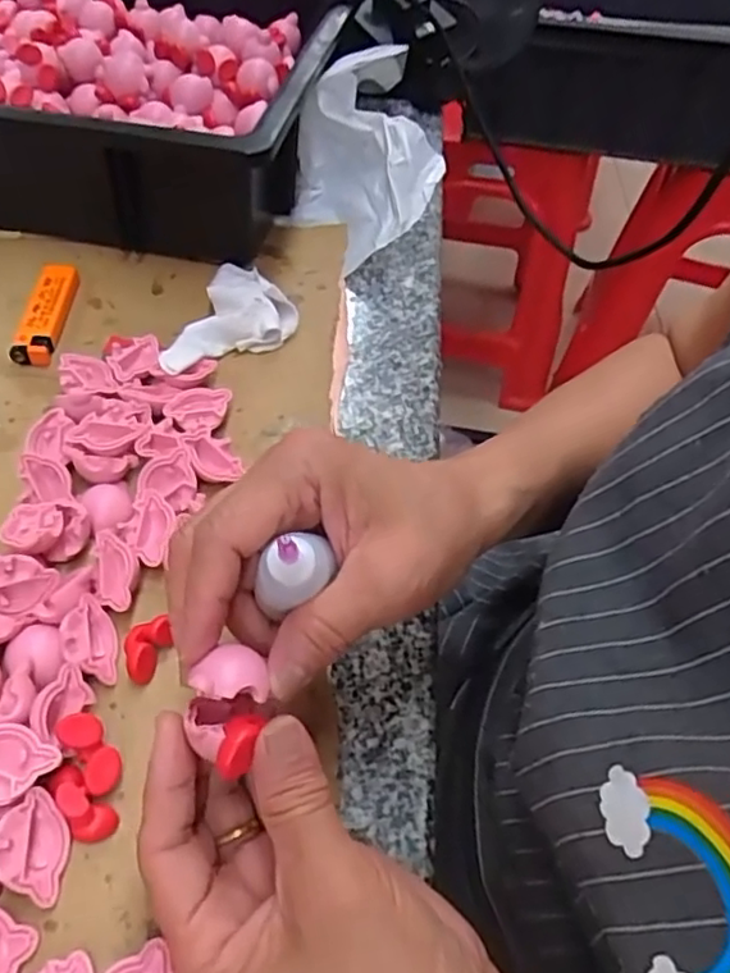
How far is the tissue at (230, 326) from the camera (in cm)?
44.2
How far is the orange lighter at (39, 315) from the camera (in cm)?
44.8
